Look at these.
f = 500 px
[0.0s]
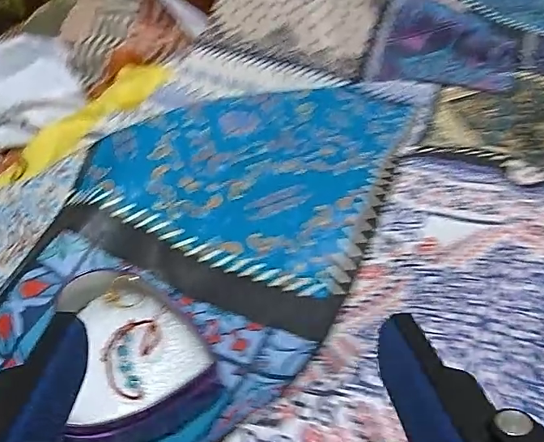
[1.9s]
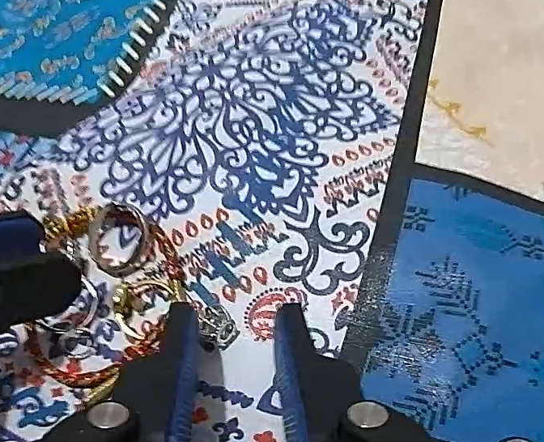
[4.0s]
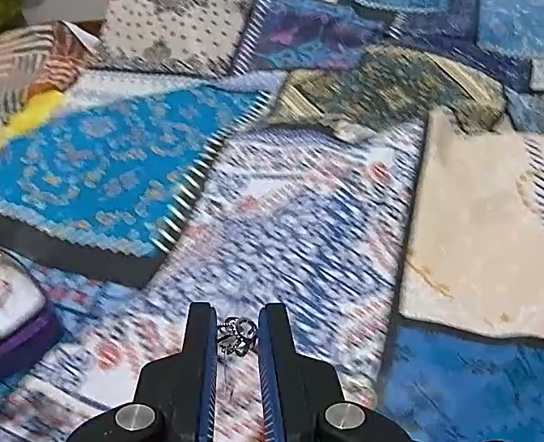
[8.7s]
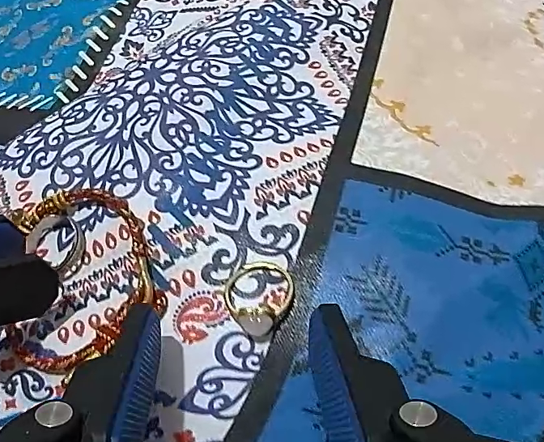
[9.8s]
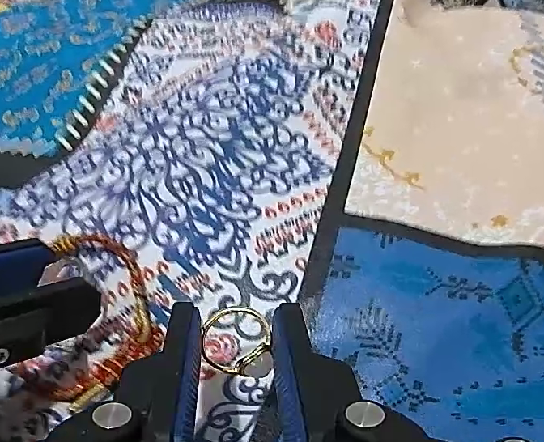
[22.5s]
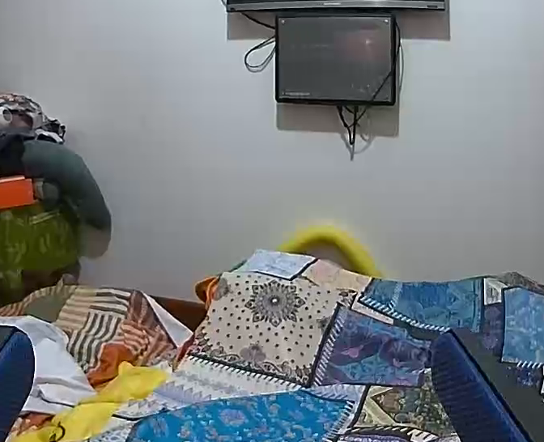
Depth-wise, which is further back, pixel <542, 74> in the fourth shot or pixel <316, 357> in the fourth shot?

Pixel <542, 74> in the fourth shot.

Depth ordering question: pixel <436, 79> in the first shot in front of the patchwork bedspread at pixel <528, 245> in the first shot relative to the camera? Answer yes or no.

No.

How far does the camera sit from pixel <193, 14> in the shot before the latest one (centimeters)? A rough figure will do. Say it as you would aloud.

Thirty-two centimetres.

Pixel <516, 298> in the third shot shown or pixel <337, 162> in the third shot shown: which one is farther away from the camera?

Pixel <337, 162> in the third shot shown.

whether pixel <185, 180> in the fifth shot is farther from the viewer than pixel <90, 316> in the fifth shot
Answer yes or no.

Yes.

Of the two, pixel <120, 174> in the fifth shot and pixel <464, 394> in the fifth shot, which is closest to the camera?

Pixel <464, 394> in the fifth shot.

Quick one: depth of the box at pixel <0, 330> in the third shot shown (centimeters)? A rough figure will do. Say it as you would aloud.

Twenty-seven centimetres.

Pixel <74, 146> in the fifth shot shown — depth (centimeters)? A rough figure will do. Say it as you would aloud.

Twenty-seven centimetres.

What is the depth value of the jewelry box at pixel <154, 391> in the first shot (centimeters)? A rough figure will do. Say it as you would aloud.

Twenty-three centimetres.

